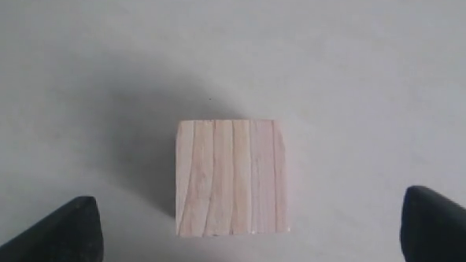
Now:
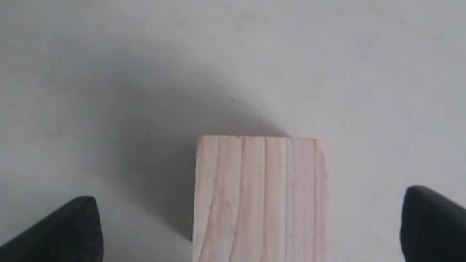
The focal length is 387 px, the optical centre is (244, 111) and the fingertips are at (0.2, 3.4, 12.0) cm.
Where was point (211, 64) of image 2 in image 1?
[190, 70]
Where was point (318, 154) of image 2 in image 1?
[276, 132]
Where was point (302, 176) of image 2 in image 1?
[263, 150]
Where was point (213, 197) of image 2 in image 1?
[191, 170]
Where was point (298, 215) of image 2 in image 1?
[261, 181]
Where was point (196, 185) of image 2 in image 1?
[176, 161]
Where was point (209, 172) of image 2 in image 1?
[187, 151]
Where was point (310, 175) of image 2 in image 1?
[270, 149]
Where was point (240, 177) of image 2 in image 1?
[213, 153]
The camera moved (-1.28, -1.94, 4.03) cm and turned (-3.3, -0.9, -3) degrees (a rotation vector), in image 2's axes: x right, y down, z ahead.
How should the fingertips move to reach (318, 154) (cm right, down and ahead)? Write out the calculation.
Match in image 1: (276, 132)
Lens distortion: small
Corrected for the turn = (276, 132) rotated by (3.3, 0.9, 3) degrees = (282, 112)
Parallax in y = 112 - 154 = -42 px
Pixels from centre = 112 - 111 = 1 px
Depth = (focal length · move down - pixels from centre · move ahead) / parallax = (387 · (-1.94) - 1 · 4.03) / (-42) = (-750.78 - 4.03) / (-42) = -754.81 / (-42) = 18.0 cm
Right of the camera = (x - centre x) · depth / focal length = (318 - 244) · 18.0 / 387 = 3.4 cm
Down from the camera = (y - centre y) · depth / focal length = (154 - 111) · 18.0 / 387 = 2.0 cm
Offset = (right, down, depth) - fingertips = (3.4, 2.0, 18.0) - (0.2, 3.4, 12.0) = (3.2, -1.4, 6.0) cm
Is that point where the fingertips would close? no
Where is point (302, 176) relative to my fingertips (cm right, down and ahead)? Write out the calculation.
Match in image 1: (263, 150)
Lens distortion: small
Corrected for the turn = (263, 150) rotated by (3.3, 0.9, 3) degrees = (268, 129)
Parallax in y = 129 - 176 = -47 px
Pixels from centre = 129 - 111 = 18 px
Depth = (focal length · move down - pixels from centre · move ahead) / parallax = (387 · (-1.94) - 18 · 4.03) / (-47) = (-750.78 - 72.54) / (-47) = -823.32 / (-47) = 17.5 cm
Right of the camera = (x - centre x) · depth / focal length = (302 - 244) · 17.5 / 387 = 2.6 cm
Down from the camera = (y - centre y) · depth / focal length = (176 - 111) · 17.5 / 387 = 2.9 cm
Offset = (right, down, depth) - fingertips = (2.6, 2.9, 17.5) - (0.2, 3.4, 12.0) = (2.4, -0.5, 5.5) cm
Is that point where the fingertips would close? no
